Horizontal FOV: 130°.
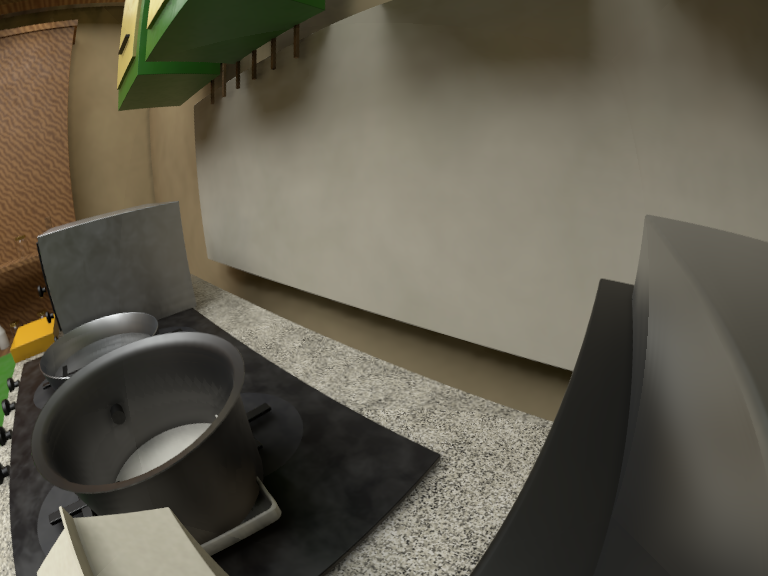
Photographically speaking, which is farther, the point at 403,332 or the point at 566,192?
the point at 403,332

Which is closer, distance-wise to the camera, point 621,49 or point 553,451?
point 553,451

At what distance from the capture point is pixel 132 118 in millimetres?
1891

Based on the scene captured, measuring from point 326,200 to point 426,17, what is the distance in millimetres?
502

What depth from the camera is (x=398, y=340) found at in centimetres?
94.5

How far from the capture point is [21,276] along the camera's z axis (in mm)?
1270

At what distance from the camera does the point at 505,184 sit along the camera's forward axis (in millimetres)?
542

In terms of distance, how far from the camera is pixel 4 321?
118.1 centimetres

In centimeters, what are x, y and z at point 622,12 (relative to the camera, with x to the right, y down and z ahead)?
(37.2, -43.0, 30.4)

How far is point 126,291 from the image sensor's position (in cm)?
77.7

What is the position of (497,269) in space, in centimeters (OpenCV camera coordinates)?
(21.0, -3.4, 60.0)

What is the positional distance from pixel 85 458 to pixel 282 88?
966mm

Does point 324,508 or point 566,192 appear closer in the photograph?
point 324,508

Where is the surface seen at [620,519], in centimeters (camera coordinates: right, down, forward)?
(4.9, 4.8, 4.6)

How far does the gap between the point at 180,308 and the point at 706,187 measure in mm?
1291

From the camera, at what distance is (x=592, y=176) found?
0.442 metres

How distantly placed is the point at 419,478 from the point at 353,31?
0.882m

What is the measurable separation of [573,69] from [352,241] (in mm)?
610

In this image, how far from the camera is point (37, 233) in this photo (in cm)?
132.9

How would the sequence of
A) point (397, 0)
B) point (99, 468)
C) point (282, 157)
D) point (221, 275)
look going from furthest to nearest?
point (221, 275), point (282, 157), point (397, 0), point (99, 468)

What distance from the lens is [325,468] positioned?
0.414 metres

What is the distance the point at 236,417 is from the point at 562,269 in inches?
20.86

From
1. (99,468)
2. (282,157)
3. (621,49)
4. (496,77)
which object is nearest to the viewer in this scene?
(99,468)
